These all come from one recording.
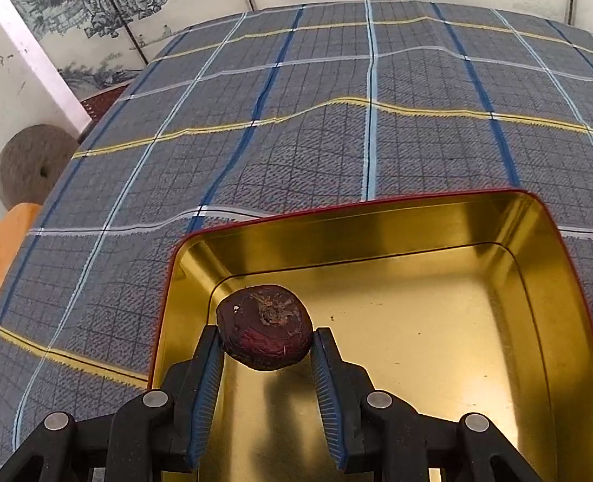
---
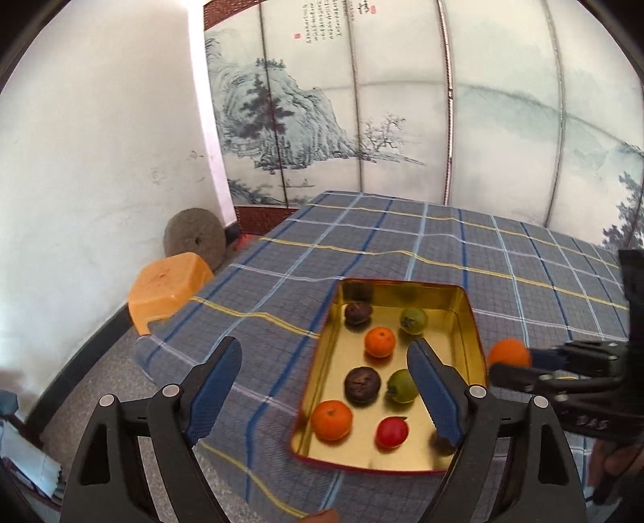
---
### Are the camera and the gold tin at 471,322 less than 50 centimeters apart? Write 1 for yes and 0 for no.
1

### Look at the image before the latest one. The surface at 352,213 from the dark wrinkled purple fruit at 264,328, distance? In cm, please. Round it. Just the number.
6

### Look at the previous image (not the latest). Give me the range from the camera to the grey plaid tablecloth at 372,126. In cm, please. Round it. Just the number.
24

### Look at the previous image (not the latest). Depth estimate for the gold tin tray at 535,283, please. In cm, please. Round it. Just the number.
13

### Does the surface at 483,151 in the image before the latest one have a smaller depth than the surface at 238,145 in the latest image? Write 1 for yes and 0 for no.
1

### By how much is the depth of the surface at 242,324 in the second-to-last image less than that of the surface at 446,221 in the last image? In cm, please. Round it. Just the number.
45

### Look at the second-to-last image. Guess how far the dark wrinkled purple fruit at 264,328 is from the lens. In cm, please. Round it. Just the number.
11

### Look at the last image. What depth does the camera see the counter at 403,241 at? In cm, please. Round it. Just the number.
50

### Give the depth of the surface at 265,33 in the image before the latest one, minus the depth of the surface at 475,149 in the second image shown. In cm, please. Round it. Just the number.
-35

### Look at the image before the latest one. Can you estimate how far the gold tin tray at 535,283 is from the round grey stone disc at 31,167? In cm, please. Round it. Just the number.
159

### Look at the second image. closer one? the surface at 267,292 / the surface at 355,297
surface at 355,297

